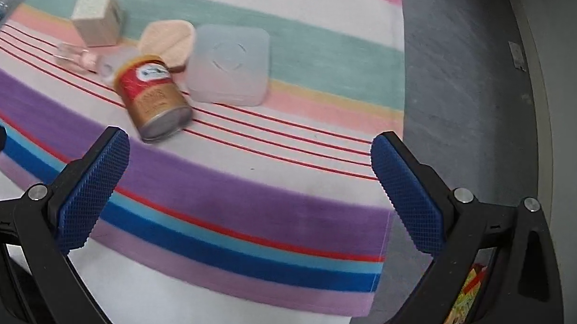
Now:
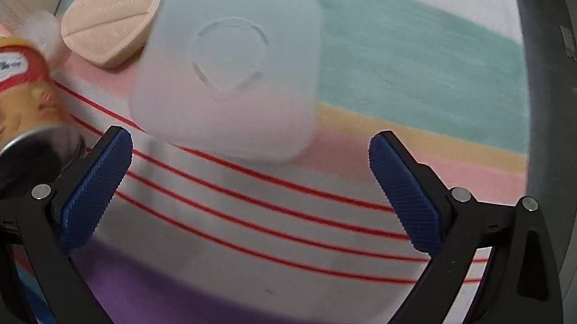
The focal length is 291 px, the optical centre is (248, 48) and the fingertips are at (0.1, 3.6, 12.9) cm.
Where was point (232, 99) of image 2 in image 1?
[231, 75]
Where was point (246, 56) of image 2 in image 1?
[236, 57]
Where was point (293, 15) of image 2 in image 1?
[258, 39]
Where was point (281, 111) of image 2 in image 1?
[252, 80]
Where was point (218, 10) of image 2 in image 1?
[221, 37]
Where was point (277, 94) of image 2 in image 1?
[250, 72]
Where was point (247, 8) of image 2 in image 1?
[236, 36]
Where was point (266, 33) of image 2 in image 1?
[244, 47]
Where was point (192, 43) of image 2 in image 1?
[211, 52]
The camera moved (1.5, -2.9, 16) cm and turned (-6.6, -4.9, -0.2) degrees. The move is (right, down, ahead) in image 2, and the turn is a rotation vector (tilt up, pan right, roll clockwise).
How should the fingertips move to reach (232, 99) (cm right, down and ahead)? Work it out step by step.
In image 1: (231, 75)
Lens distortion: small
Corrected for the turn = (231, 75) rotated by (6.6, 4.9, 0.2) degrees = (256, 41)
Shift in y = 41 − 99 = -58 px
Pixels from centre = 41 − 48 = -7 px
Depth = (focal length × move down − pixels from centre × move ahead) ÷ shift = (291 × (-2.9) − (-7) × 16) ÷ (-58) = (-843.9 − (-112)) ÷ (-58) = -731.9 ÷ (-58) = 12.6 cm
Right of the camera = (x − centre x) × depth ÷ focal length = (232 − 248) × 12.6 ÷ 291 = -0.7 cm
Down from the camera = (y − centre y) × depth ÷ focal length = (99 − 48) × 12.6 ÷ 291 = 2.2 cm
From the fingertips = (right, down, depth) − fingertips = (-0.7, 2.2, 12.6) − (0.1, 3.6, 12.9) = (-0.8, -1.4, -0.3) cm
Is that point where the fingertips would close? maybe
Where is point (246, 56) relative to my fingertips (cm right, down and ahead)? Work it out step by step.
In image 1: (236, 57)
Lens distortion: small
Corrected for the turn = (236, 57) rotated by (6.6, 4.9, 0.2) degrees = (261, 23)
Shift in y = 23 − 56 = -33 px
Pixels from centre = 23 − 48 = -25 px
Depth = (focal length × move down − pixels from centre × move ahead) ÷ shift = (291 × (-2.9) − (-25) × 16) ÷ (-33) = (-843.9 − (-400)) ÷ (-33) = -443.9 ÷ (-33) = 13.5 cm
Right of the camera = (x − centre x) × depth ÷ focal length = (246 − 248) × 13.5 ÷ 291 = -0.1 cm
Down from the camera = (y − centre y) × depth ÷ focal length = (56 − 48) × 13.5 ÷ 291 = 0.4 cm
From the fingertips = (right, down, depth) − fingertips = (-0.1, 0.4, 13.5) − (0.1, 3.6, 12.9) = (-0.2, -3.2, 0.6) cm
Is that point where the fingertips would close? no
